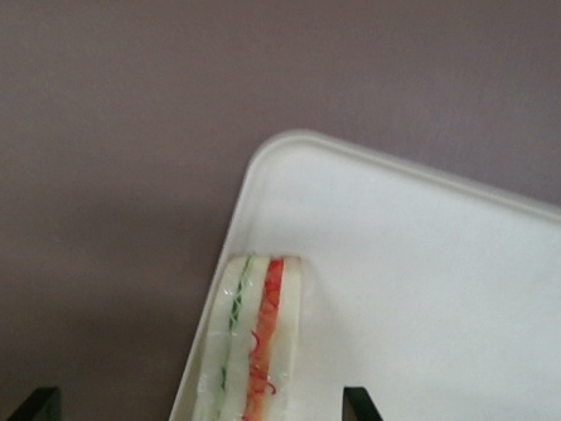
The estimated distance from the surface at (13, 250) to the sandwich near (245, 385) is 18.8cm.
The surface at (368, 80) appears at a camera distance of 30.1cm.
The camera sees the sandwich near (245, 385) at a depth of 28.9cm.
